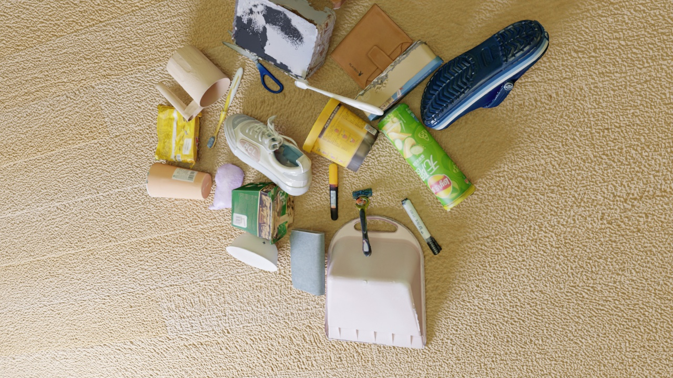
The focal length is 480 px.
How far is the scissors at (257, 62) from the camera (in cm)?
100.1
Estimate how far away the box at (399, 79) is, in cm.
89.8
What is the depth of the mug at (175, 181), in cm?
106.3
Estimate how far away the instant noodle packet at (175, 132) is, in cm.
105.8
